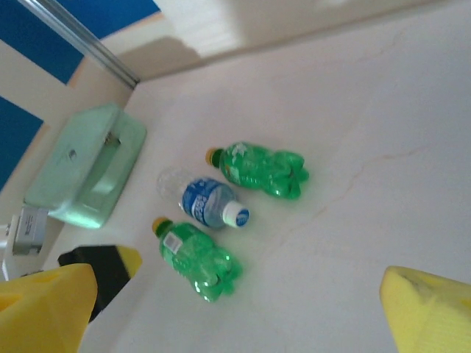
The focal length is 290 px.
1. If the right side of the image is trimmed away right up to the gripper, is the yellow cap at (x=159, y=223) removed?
No.
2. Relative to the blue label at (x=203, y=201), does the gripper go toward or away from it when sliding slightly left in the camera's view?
Toward.
